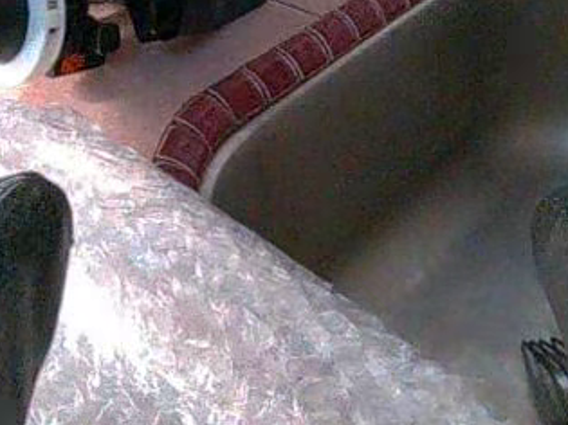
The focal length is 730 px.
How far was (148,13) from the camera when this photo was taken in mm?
279

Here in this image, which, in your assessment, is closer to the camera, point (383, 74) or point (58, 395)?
point (58, 395)

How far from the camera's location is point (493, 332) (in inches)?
14.94

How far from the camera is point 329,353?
157mm

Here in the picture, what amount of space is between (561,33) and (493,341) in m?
0.18

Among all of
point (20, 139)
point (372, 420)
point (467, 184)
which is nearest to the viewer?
point (372, 420)

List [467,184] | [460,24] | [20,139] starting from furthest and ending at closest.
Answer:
[467,184], [460,24], [20,139]

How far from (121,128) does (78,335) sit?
0.392 ft

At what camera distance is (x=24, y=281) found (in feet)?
0.27

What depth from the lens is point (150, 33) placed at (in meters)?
0.29

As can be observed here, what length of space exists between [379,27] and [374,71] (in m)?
0.02

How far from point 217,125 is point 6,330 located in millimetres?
203

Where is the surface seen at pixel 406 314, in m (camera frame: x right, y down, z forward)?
(0.064, 0.053, 0.387)

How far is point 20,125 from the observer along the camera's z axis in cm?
22.4

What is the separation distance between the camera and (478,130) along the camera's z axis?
1.414 ft

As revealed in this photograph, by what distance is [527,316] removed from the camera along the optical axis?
0.38 meters

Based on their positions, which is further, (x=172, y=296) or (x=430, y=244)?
(x=430, y=244)

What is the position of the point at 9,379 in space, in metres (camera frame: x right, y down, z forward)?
(-0.030, 0.018, 0.079)

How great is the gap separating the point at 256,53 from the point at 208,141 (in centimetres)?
5.4

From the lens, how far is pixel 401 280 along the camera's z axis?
1.303 feet

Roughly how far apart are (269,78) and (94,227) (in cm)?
12.6

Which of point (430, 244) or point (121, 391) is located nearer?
point (121, 391)

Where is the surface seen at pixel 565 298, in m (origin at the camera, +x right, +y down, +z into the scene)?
(0.036, 0.011, 0.096)
